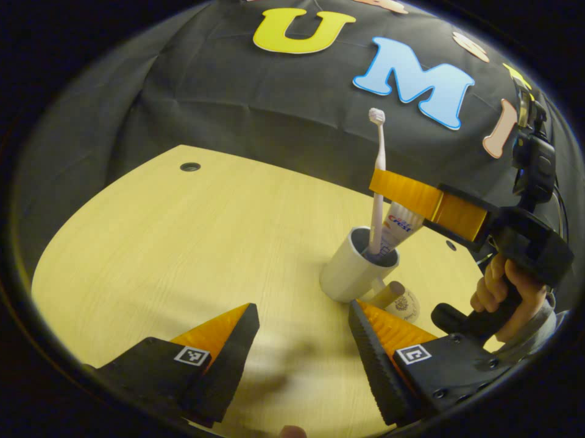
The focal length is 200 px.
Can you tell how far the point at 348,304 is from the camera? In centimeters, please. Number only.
27.4
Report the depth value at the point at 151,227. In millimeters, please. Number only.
283
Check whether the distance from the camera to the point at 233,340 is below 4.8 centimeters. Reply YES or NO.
NO
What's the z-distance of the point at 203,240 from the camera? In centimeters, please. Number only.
29.9
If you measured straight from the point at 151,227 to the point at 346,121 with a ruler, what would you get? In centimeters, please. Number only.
59.2
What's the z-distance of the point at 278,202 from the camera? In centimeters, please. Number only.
45.0
